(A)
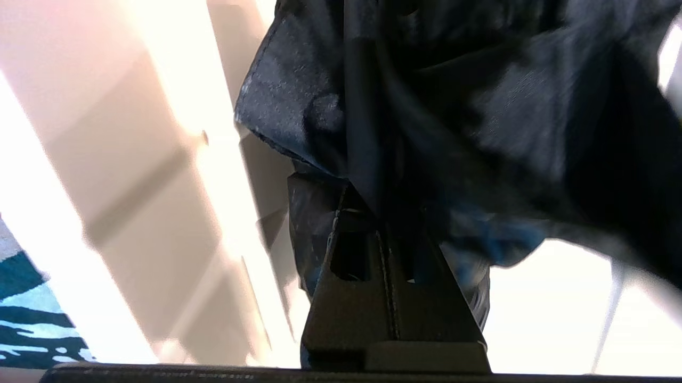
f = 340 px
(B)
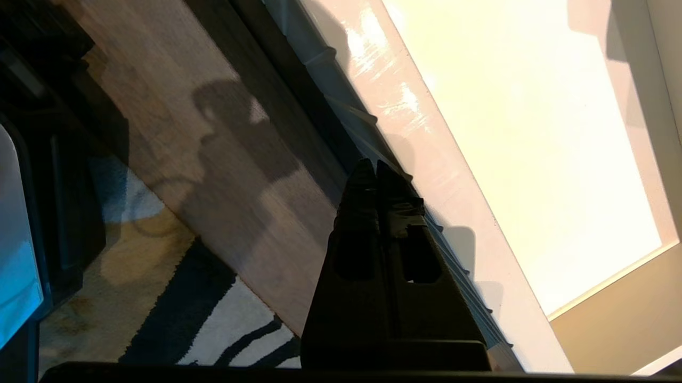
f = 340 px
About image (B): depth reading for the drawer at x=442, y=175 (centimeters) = 12
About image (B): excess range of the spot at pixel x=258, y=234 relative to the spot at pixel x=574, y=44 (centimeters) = 33
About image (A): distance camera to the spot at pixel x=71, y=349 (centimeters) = 88
